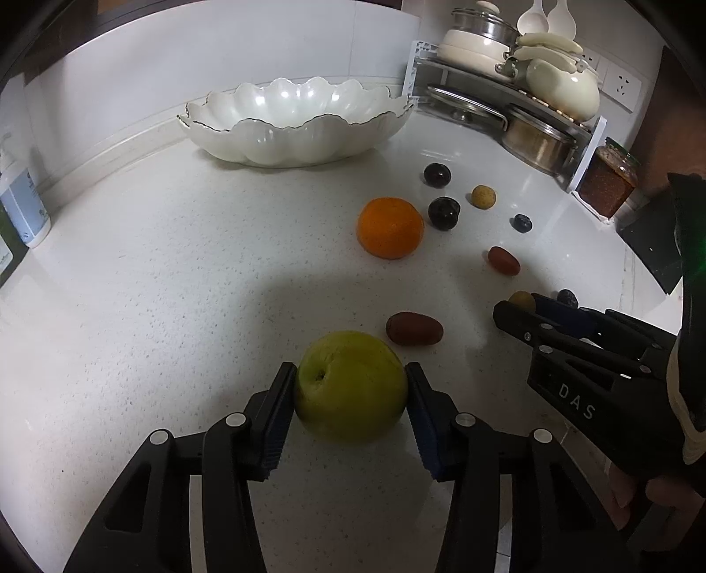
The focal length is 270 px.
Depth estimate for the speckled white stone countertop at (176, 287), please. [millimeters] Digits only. 159
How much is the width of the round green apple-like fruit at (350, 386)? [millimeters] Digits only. 42
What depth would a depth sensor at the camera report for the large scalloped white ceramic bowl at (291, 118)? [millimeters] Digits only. 344
